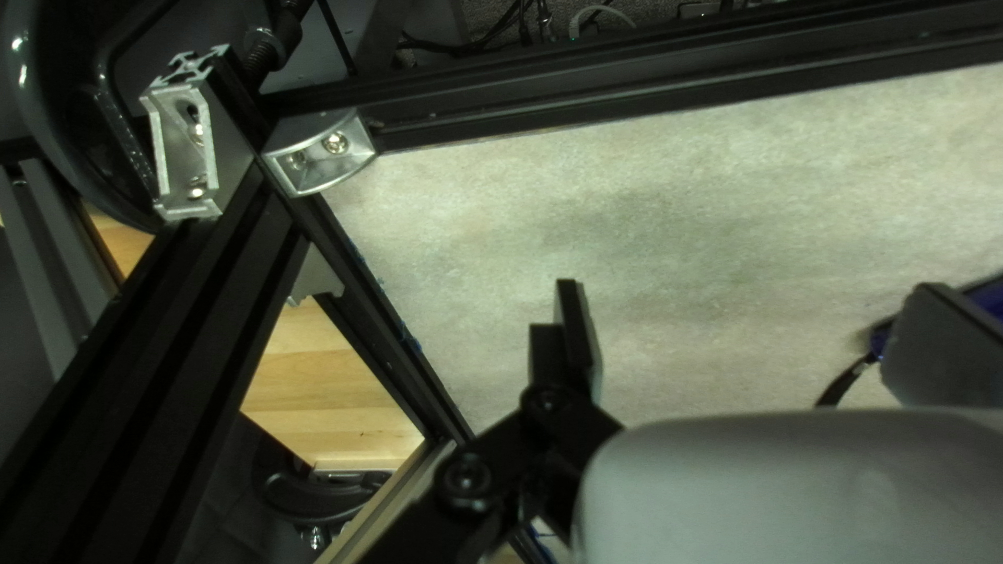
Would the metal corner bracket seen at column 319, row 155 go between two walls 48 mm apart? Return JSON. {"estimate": true}
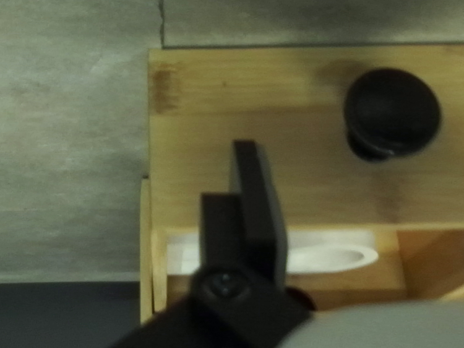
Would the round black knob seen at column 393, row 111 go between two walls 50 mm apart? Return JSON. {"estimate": true}
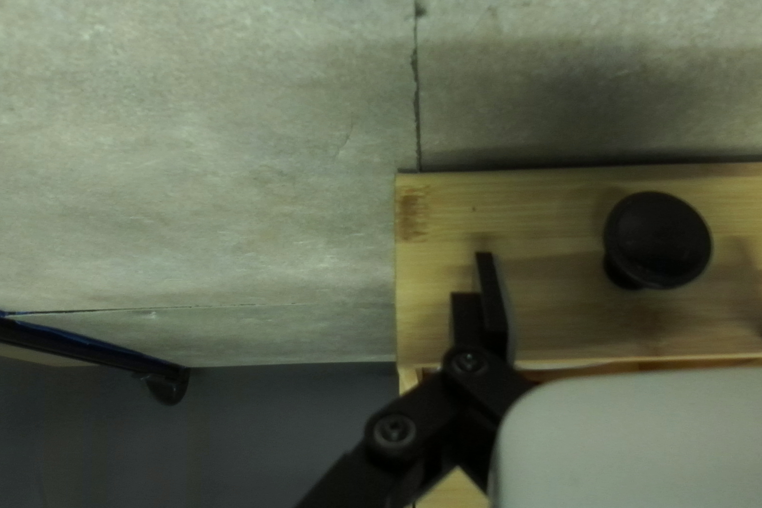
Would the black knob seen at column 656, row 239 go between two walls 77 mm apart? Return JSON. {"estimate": true}
